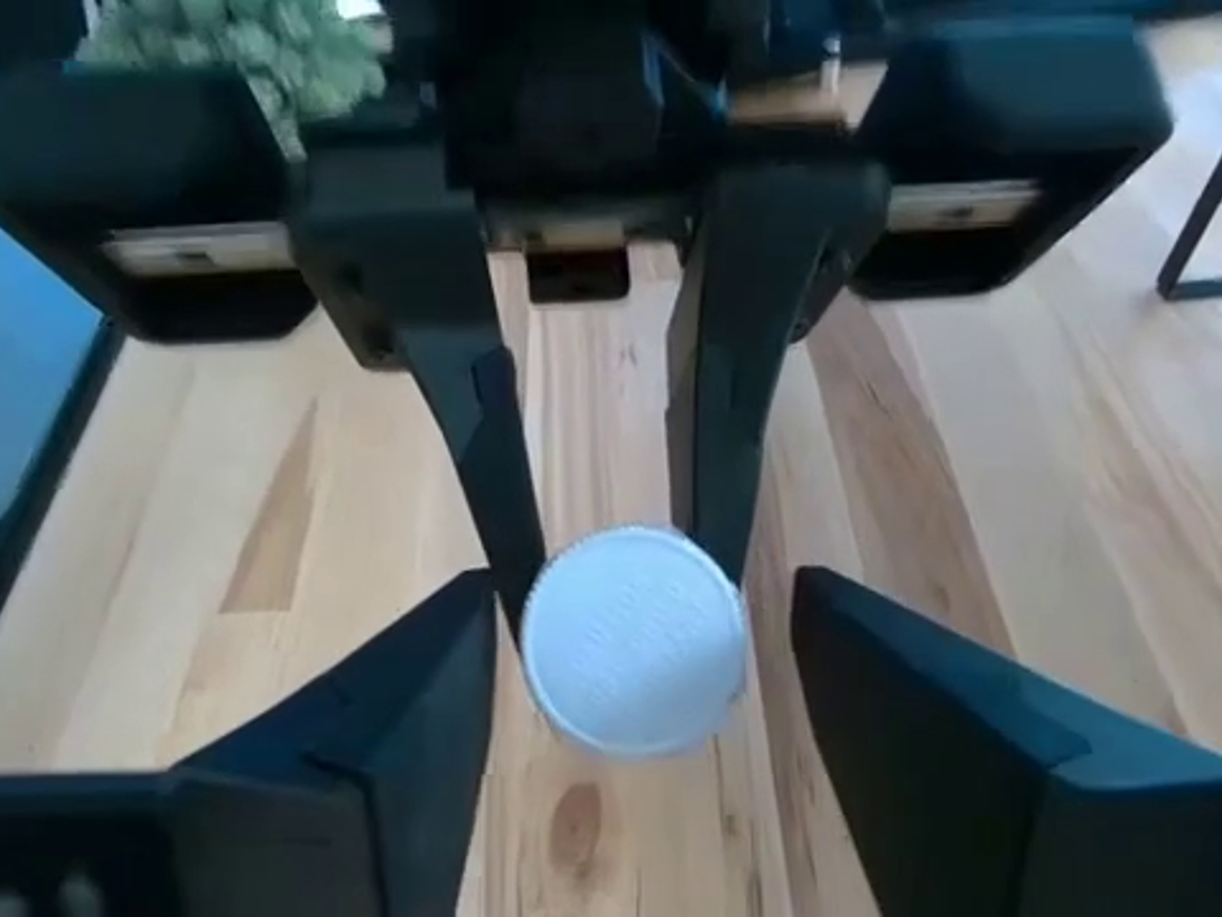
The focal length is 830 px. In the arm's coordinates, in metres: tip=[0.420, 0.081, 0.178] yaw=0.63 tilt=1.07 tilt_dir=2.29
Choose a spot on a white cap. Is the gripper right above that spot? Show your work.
White cap: pixel (630, 635)
Spot straight below the gripper: (657, 602)
Gap right in the image ~ -0.003 m
Gap up in the image ~ -0.010 m
Image right, in the arm's axes = (cos(yaw), sin(yaw)) = (cos(0.63), sin(0.63)) = (0.808, 0.589)
Image up, in the arm's axes = (-sin(yaw), cos(yaw)) = (-0.589, 0.808)
Move = gap right * image right + gap up * image up = -0.003 * (0.808, 0.589) + (-0.010) * (-0.589, 0.808) = (0.003, -0.010) m
New position = tip + move = (0.420, 0.081) + (0.003, -0.010) = (0.423, 0.071) m
Length of the move = sqrt(0.003**2 + (-0.010)**2) = 0.010 m
Lined up (within 0.02 m)? 0.010 < 0.02, so yes
